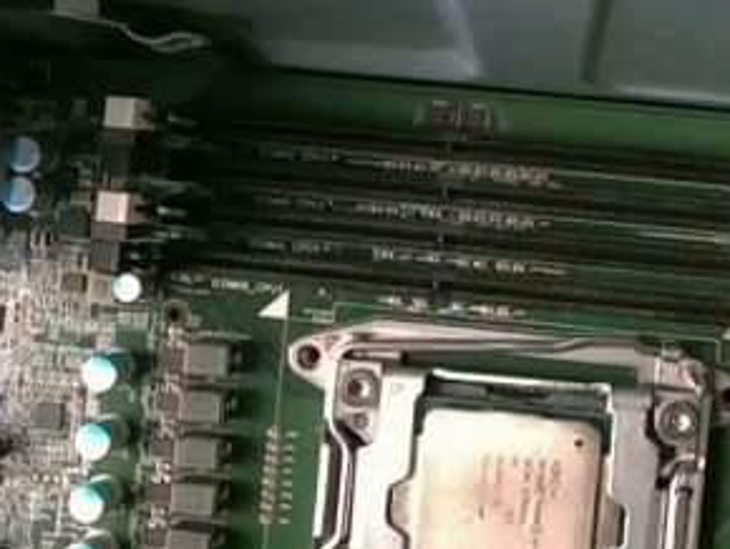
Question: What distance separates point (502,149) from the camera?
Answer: Point (502,149) sits about 218 mm away.

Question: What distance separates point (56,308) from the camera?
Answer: Point (56,308) sits about 241 mm away.

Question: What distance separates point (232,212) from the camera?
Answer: Point (232,212) sits about 230 mm away.

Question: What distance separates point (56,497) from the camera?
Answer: Point (56,497) sits about 243 mm away.

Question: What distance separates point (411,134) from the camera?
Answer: Point (411,134) sits about 222 mm away.

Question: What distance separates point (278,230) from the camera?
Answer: Point (278,230) sits about 229 mm away.

